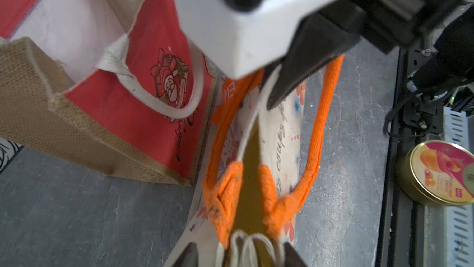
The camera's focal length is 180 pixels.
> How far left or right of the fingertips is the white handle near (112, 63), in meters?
0.10 m left
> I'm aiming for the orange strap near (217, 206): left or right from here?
left
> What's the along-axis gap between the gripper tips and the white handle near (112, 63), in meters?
0.09 m
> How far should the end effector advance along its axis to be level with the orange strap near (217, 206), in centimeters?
1 cm
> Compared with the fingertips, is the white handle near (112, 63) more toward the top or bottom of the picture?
top
